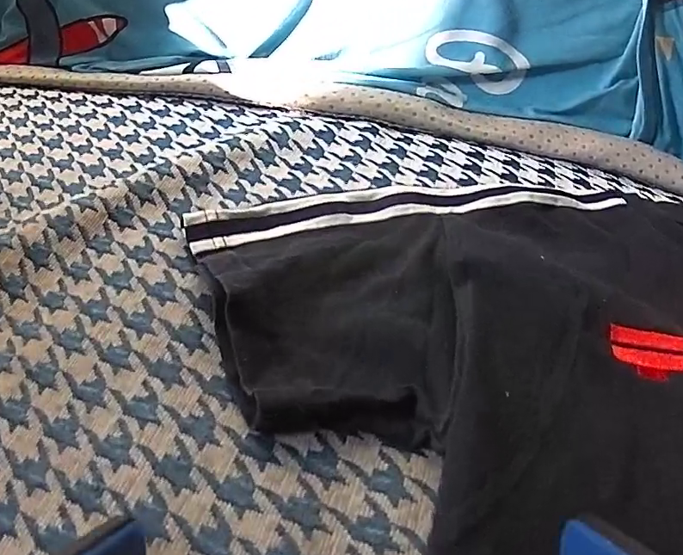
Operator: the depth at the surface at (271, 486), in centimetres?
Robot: Somewhere near 21.5 centimetres.
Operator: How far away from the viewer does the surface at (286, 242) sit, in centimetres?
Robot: About 31.6 centimetres.
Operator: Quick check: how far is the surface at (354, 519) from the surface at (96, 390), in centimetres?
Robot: About 11.5 centimetres, straight-line.
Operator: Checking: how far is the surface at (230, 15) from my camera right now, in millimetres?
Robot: Around 479 millimetres.
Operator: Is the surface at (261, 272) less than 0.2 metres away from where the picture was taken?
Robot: No
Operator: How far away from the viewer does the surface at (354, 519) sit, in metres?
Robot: It's about 0.207 metres away.
